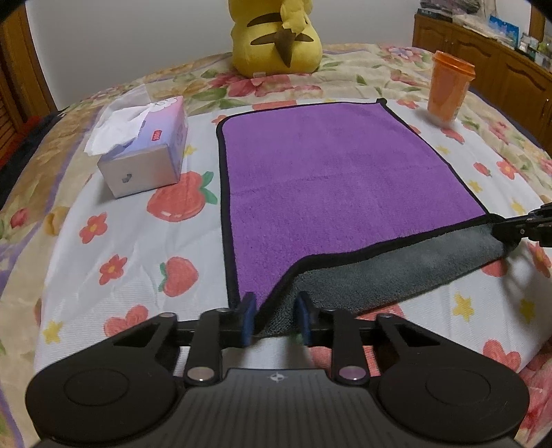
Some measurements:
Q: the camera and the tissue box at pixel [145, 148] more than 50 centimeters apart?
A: no
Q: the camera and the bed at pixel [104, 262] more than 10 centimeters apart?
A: yes
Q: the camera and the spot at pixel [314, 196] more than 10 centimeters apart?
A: yes
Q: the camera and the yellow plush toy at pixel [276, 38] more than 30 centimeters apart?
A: yes
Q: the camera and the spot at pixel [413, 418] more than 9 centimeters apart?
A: no
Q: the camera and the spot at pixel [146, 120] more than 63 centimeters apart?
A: no
